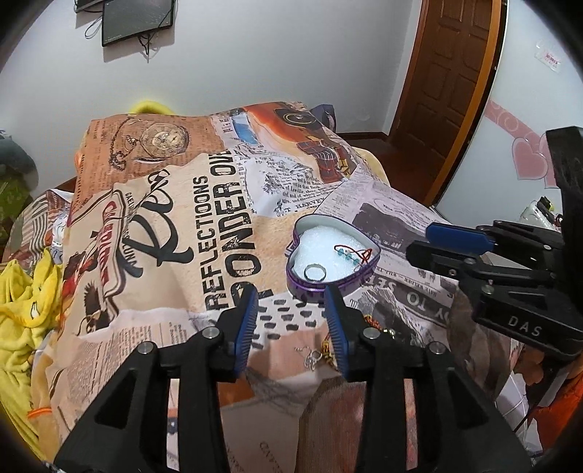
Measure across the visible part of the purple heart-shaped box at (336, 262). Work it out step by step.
Physical size ≈ 8.8 cm
Edges: (291, 253), (373, 270)
Size in the image = √((373 − 291)² + (270 − 253)²) = 84 px
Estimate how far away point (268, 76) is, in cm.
116.1
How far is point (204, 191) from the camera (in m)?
0.303
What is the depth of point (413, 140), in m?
1.710
